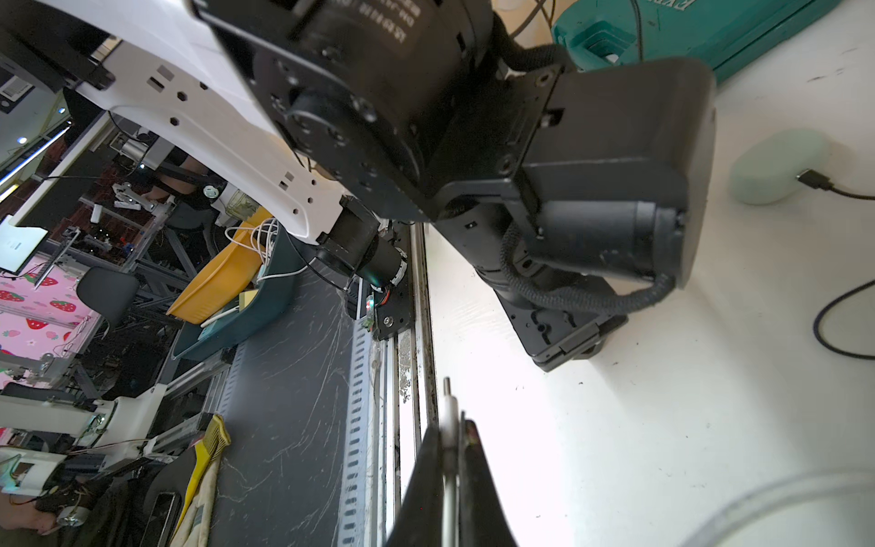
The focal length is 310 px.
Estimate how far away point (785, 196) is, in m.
0.24
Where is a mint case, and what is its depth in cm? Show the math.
Pixel: (775, 165)
Endpoints: (764, 139), (794, 194)
Apparent span = √((794 - 764)² + (194 - 139)²) = 63 px
Physical span ≈ 5.4 cm
Depth = focal length · physical span / apparent span = 310 · 5.4 / 63 = 26.6 cm
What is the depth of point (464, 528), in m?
0.06
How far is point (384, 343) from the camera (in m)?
0.41
